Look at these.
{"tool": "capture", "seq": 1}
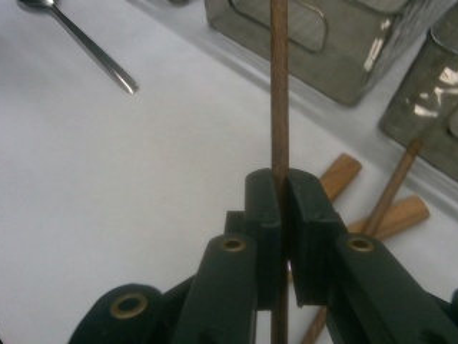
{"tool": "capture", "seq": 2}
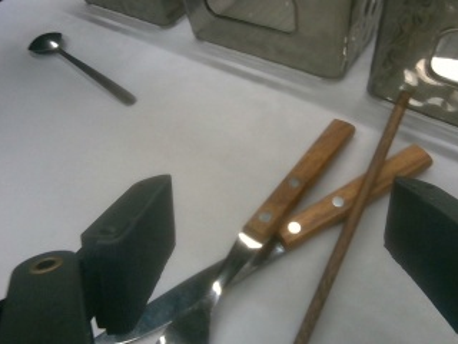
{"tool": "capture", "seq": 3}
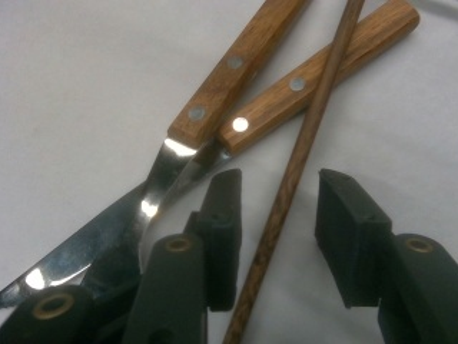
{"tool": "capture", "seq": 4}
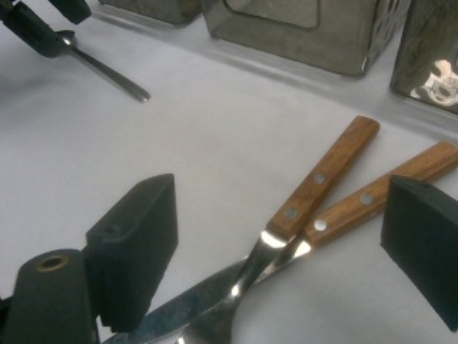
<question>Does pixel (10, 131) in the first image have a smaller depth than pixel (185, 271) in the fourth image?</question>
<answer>No.</answer>
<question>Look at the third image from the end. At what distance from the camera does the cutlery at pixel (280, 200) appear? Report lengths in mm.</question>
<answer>161</answer>
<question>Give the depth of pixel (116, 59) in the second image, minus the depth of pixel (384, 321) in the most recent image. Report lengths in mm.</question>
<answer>173</answer>
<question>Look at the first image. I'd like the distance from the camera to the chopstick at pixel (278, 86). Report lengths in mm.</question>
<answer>88</answer>
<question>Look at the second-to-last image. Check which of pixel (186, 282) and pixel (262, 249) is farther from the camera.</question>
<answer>pixel (262, 249)</answer>
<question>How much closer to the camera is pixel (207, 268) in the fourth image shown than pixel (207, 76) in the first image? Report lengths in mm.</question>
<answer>86</answer>
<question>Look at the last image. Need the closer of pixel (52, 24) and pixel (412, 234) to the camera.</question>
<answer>pixel (412, 234)</answer>
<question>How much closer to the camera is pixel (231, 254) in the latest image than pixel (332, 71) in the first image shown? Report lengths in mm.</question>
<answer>45</answer>
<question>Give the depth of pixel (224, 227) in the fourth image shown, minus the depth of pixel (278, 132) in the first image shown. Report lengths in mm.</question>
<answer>84</answer>
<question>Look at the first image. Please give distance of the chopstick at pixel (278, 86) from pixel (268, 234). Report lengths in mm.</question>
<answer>43</answer>
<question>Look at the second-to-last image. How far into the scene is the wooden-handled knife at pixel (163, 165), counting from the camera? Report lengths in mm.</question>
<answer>113</answer>
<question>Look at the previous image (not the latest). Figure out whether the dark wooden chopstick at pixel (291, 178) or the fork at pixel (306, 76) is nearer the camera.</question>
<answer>dark wooden chopstick</answer>
